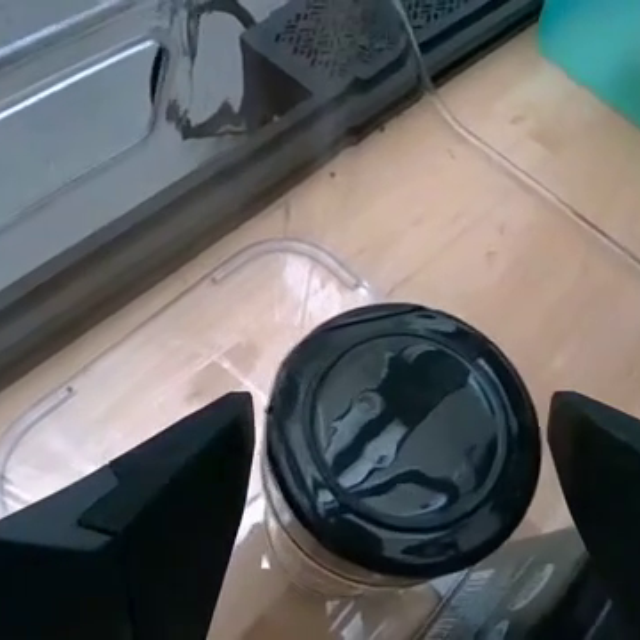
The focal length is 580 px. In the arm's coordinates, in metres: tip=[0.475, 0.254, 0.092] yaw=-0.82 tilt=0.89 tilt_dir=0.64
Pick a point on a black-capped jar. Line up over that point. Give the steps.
Black-capped jar: at (402, 436)
Where the gripper would land: (397, 426)
Offset right in the picture ~ -0.004 m
Offset up in the picture ~ -0.010 m
Picture right, in the arm's axes = (cos(yaw), sin(yaw)) = (cos(-0.82), sin(-0.82)) = (0.682, -0.731)
Picture up, in the arm's axes = (-sin(yaw), cos(yaw)) = (0.731, 0.682)
Move = offset right * picture right + offset up * picture up = -0.004 * (0.682, -0.731) + (-0.010) * (0.731, 0.682) = (-0.010, -0.004) m
New position = tip + move = (0.475, 0.254) + (-0.010, -0.004) = (0.465, 0.250) m
Distance to move = sqrt((-0.010)**2 + (-0.004)**2) = 0.011 m
Lined up before the move (within 0.02 m)? 0.011 < 0.02, so yes
